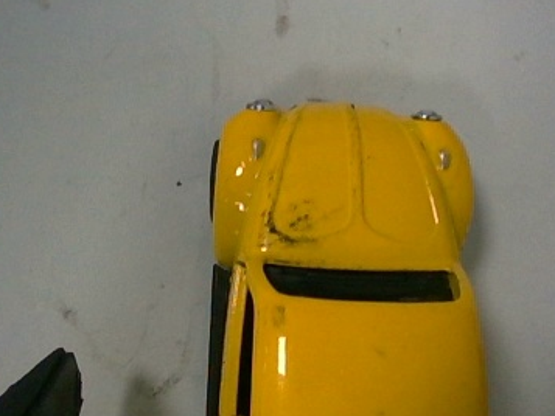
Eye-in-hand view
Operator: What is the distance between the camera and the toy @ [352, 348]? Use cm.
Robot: 9.0 cm.
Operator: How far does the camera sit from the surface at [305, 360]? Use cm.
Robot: 8.8 cm.
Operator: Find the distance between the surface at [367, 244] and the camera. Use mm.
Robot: 100 mm.
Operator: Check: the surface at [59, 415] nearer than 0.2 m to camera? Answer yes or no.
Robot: Yes.
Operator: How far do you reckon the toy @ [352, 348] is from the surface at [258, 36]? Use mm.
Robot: 87 mm.
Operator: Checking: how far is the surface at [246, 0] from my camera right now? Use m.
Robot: 0.152 m.
